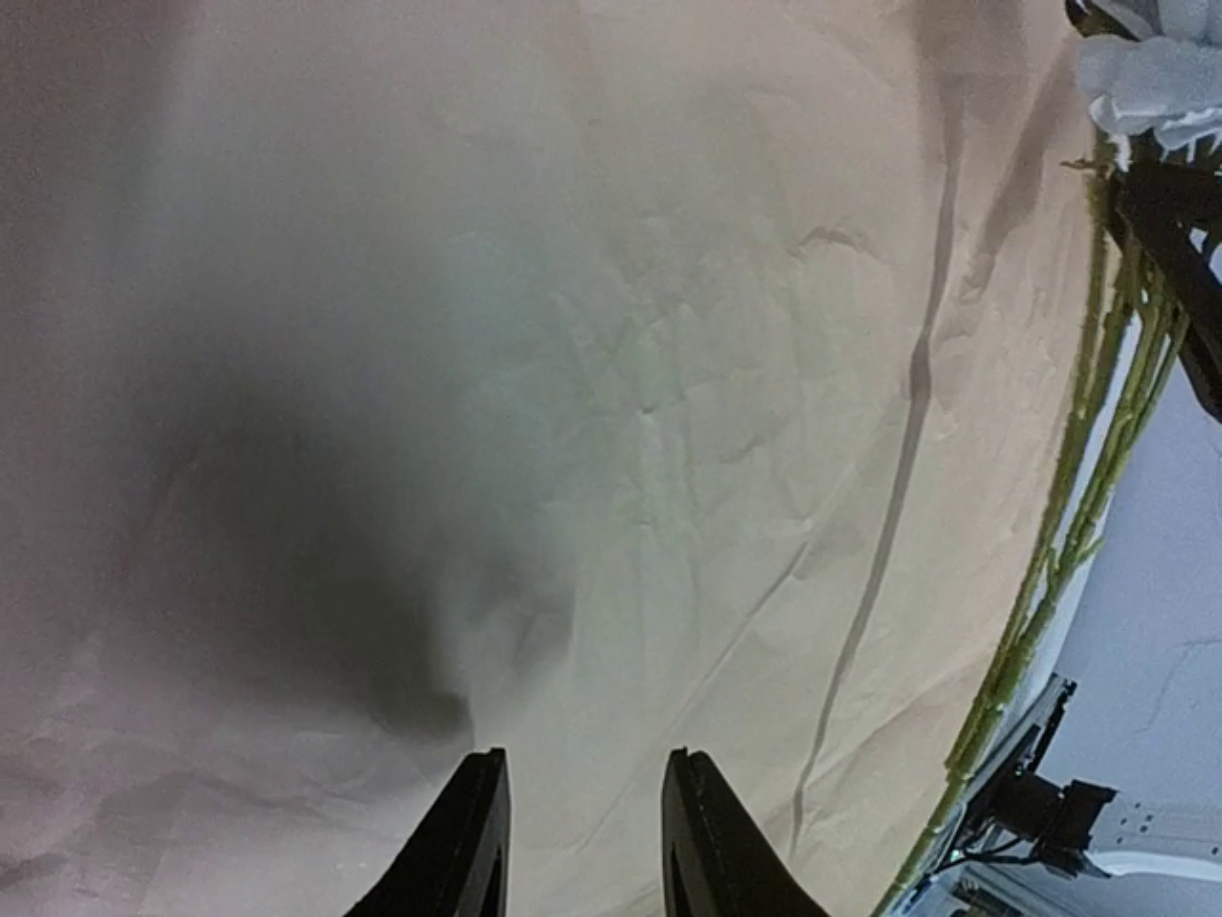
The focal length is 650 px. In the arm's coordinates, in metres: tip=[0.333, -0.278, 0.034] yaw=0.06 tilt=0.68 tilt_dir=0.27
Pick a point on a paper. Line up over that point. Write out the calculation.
Paper: pixel (562, 383)
Where the gripper would land: (504, 689)
Gap right in the image ≈ 0.013 m
Gap up in the image ≈ 0.055 m
Image right, in the arm's axes = (cos(yaw), sin(yaw)) = (cos(0.06), sin(0.06)) = (0.998, 0.060)
Image up, in the arm's axes = (-sin(yaw), cos(yaw)) = (-0.060, 0.998)
Move = gap right × image right + gap up × image up = 0.013 × (0.998, 0.060) + 0.055 × (-0.060, 0.998) = (0.010, 0.056) m
Goal = tip + move = (0.333, -0.278) + (0.010, 0.056) = (0.343, -0.222) m
Distance to move = √(0.010² + 0.056²) = 0.057 m
Lined up already (within 0.02 m)? 0.057 ≥ 0.02, so no
